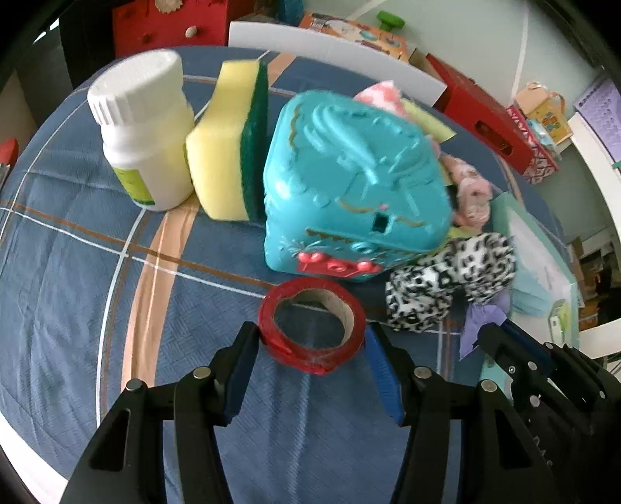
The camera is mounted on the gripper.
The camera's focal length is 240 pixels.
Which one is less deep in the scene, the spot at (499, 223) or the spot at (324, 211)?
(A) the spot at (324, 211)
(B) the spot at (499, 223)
A

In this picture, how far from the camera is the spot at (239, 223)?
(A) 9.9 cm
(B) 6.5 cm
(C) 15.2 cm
C

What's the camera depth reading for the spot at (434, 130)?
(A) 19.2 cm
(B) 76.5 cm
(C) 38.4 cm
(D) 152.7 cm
A

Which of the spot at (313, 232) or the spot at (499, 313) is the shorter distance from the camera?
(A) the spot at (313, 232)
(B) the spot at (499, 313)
A

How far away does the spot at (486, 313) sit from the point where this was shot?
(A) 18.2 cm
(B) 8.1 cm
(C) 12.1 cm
C

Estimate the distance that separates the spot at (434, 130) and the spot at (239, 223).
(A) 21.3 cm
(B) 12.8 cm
A

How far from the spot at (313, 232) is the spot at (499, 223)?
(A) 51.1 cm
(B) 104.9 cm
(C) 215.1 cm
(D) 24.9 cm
D

